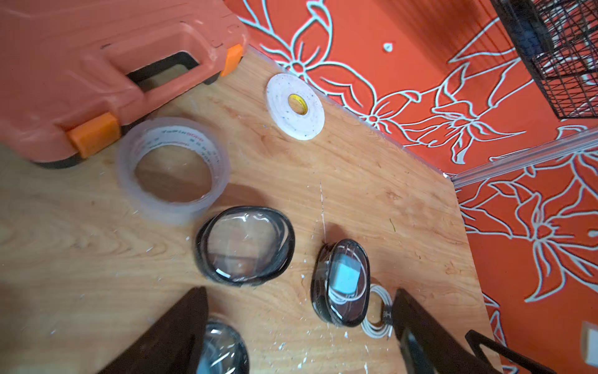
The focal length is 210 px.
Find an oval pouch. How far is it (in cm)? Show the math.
Location: (341, 274)
Edge pixels: (312, 279), (370, 285)
Apparent size = sqrt((370 - 312)^2 + (285 - 279)^2) = 58 px
True size: about 8.5 cm
Distance = focal length * true size / apparent size = 210 * 8.5 / 58 = 30.8 cm
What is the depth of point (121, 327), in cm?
17.3
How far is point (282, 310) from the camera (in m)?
0.25
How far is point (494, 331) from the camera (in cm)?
59.6
